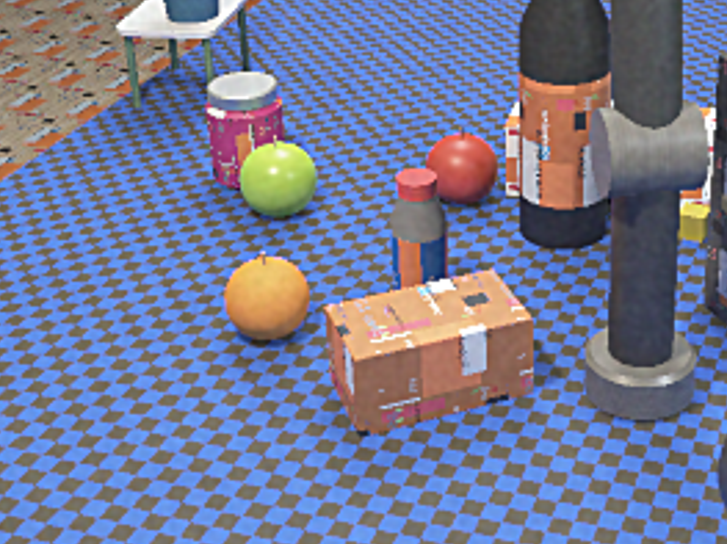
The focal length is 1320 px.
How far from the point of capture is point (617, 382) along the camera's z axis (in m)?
0.88

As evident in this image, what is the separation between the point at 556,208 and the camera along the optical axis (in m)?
1.08

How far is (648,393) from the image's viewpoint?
88.0 centimetres

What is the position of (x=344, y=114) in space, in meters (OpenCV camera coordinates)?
(-0.021, -0.164, 1.369)

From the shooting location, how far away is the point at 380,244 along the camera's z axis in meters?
1.13

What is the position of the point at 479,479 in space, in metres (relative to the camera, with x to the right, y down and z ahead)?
(0.075, 0.132, 0.858)

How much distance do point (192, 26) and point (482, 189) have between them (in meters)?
0.39

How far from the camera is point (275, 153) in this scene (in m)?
1.15

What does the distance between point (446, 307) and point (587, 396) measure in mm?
116

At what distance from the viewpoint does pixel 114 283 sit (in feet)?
3.61

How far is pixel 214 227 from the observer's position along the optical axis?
1.17 m

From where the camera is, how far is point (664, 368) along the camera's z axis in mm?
887

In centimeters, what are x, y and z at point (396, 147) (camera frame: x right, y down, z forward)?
(3.2, -12.2, 129.2)

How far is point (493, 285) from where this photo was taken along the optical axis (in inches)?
36.94
